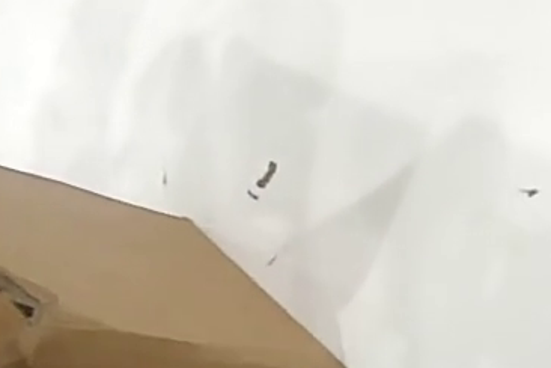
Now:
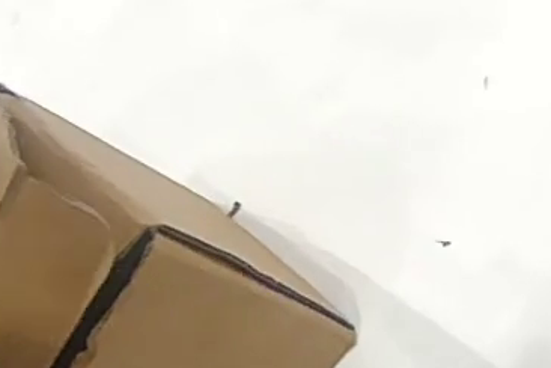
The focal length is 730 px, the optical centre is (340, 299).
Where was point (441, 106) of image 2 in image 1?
[511, 13]
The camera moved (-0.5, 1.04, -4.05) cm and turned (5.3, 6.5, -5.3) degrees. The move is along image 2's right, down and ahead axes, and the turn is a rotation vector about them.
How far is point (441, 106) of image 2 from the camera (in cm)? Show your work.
In image 1: (511, 13)
Lens distortion: small
Without the rotation = (511, 13) rotated by (-5.3, -6.5, 5.3) degrees = (443, 106)
Disparity in x = 443 - 441 = 2 px, too small to triangulate
Estimated depth ≈ 20.9 cm
